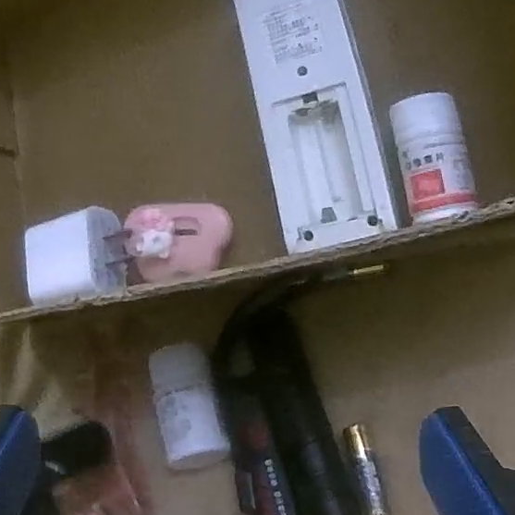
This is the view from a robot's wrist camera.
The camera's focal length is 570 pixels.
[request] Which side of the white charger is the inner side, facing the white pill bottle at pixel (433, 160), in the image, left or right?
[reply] right
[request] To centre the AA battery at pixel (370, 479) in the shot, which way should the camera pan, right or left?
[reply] right
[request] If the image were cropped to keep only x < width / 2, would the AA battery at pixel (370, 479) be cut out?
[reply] yes
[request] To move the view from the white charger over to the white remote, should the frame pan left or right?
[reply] right
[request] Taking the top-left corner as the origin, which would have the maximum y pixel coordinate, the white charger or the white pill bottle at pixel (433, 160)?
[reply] the white charger
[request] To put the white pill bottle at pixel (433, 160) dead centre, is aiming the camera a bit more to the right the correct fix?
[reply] yes
